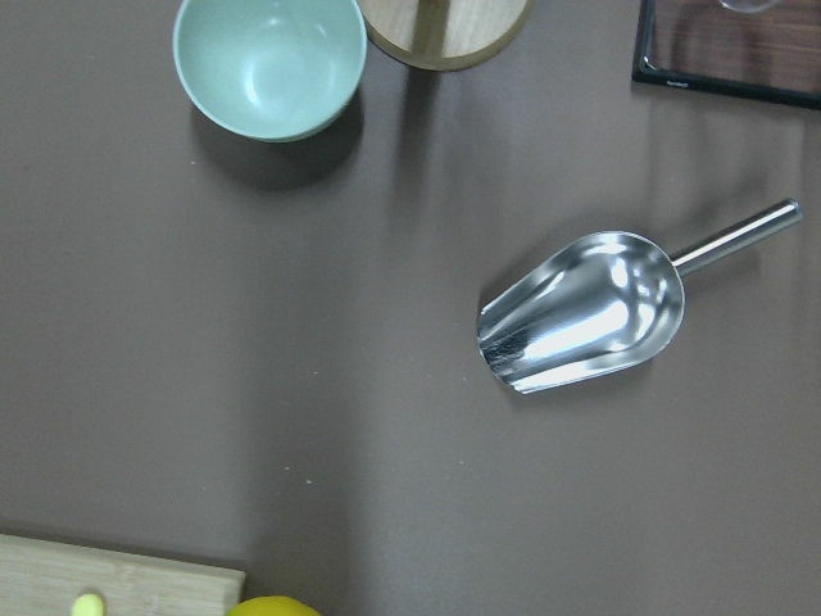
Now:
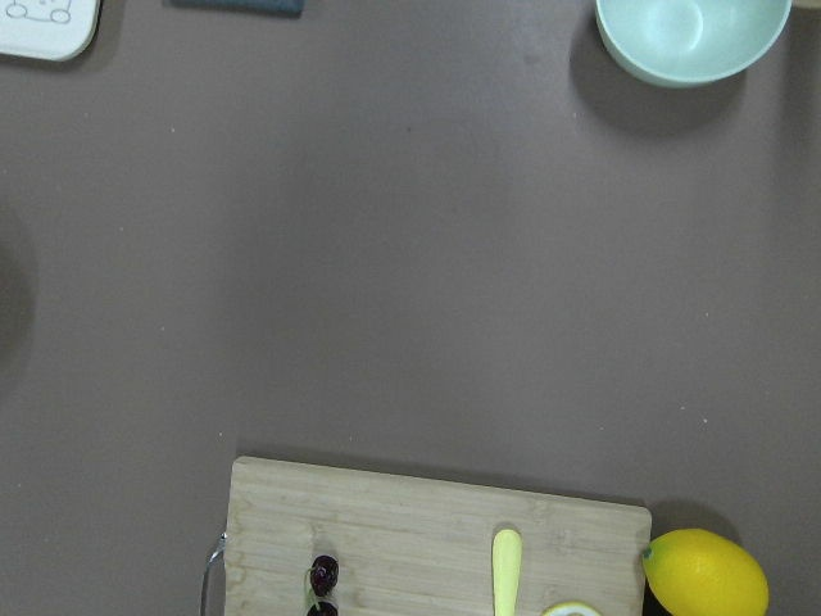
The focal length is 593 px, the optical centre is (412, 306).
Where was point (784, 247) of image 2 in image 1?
[392, 305]
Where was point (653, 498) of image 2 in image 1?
[256, 557]
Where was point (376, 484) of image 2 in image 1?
out of view
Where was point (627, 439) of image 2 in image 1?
[232, 498]
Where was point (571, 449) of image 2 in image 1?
[174, 509]
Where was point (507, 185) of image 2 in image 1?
[121, 233]
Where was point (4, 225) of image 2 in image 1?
out of view
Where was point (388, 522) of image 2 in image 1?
out of view
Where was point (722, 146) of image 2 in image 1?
[336, 203]
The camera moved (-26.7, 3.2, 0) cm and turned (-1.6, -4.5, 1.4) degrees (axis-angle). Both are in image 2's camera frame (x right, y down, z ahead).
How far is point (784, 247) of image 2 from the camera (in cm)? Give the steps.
In image 1: (392, 305)
Lens distortion: small
Without the rotation = (392, 305) rotated by (1.6, 4.5, -1.4) degrees = (438, 288)
Parallax in x = 438 - 784 = -346 px
Pixels from centre = 438 - 412 = 26 px
Depth = (focal length * move right - pixels from centre * move ahead) / parallax = (593 * (-26.7) - 26 * 0) / (-346) = (-15833.1 - 0) / (-346) = -15833.1 / (-346) = 45.8 cm
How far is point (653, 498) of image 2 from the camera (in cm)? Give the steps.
In image 1: (256, 557)
Lens distortion: small
Without the rotation = (256, 557) rotated by (1.6, 4.5, -1.4) degrees = (312, 537)
Parallax in x = 312 - 653 = -341 px
Pixels from centre = 312 - 412 = -100 px
Depth = (focal length * move right - pixels from centre * move ahead) / parallax = (593 * (-26.7) - (-100) * 0) / (-341) = (-15833.1 - 0) / (-341) = -15833.1 / (-341) = 46.4 cm
